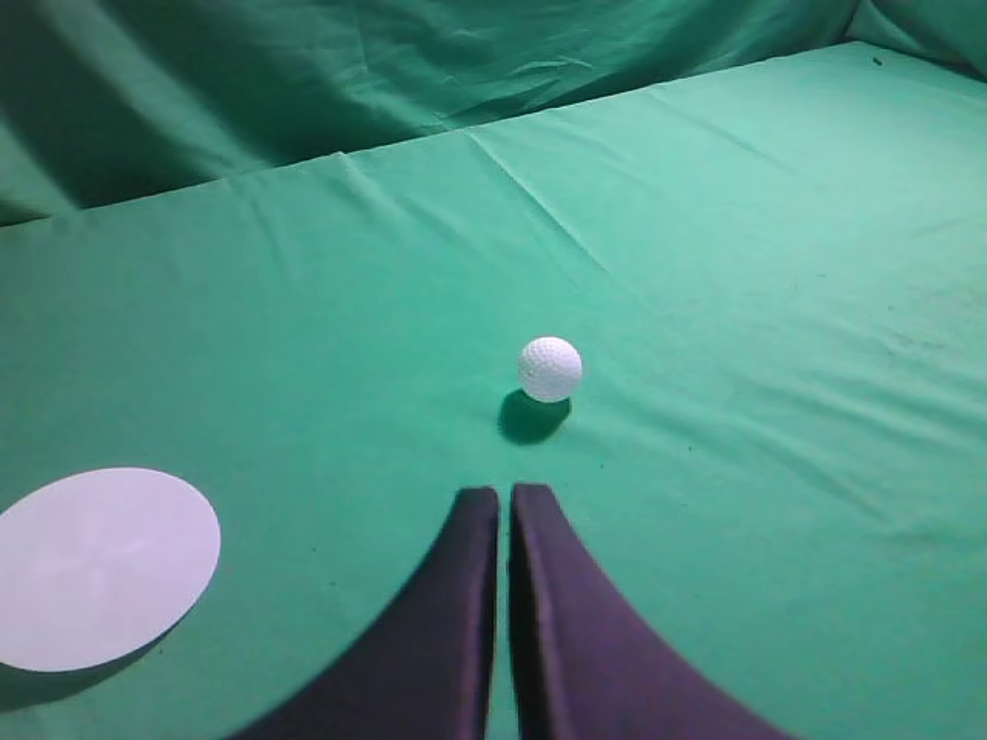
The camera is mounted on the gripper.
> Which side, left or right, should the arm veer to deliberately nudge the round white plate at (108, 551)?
left
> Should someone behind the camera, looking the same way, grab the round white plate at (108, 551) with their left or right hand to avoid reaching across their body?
left
